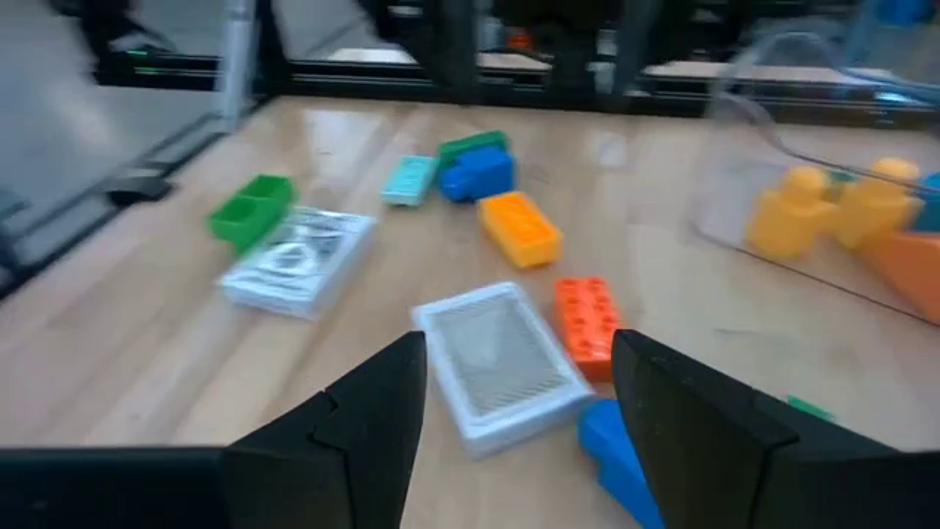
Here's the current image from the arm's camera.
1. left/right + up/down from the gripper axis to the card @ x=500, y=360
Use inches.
The gripper should go 0.1 in right and 3.1 in down.
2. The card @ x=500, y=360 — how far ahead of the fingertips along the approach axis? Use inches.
The card @ x=500, y=360: 4.8 in.
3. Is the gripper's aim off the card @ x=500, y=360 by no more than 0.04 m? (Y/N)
N
